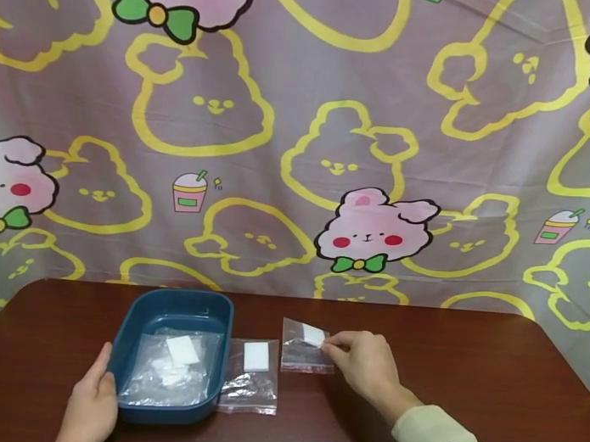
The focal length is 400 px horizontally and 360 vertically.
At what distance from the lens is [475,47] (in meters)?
0.526

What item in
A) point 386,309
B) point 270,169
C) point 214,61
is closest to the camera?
point 214,61

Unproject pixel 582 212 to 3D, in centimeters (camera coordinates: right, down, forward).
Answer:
(47.6, -1.4, 67.9)

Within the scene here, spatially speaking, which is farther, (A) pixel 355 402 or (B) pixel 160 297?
(B) pixel 160 297

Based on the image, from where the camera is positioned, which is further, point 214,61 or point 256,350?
point 256,350

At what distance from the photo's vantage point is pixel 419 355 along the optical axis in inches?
27.54

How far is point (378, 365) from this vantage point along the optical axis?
50.3 cm

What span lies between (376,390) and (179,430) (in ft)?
0.879

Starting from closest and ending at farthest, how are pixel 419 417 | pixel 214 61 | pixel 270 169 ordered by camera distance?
1. pixel 419 417
2. pixel 214 61
3. pixel 270 169

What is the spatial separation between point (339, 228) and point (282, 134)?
0.666ft

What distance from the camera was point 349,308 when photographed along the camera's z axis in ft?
2.593

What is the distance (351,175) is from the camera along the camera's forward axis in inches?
24.65

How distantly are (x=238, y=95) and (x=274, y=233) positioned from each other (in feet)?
0.847

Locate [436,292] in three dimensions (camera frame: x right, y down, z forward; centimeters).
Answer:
(27.3, 15.4, 77.0)

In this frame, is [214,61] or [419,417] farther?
[214,61]

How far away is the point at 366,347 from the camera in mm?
521

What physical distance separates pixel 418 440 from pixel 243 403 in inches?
10.24

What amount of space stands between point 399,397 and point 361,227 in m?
0.308

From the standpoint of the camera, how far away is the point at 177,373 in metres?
0.569

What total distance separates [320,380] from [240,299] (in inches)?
10.17

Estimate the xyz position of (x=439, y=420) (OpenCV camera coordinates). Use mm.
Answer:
(150, 229, 401)

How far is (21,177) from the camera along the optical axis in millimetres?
638

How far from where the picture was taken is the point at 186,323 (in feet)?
2.171
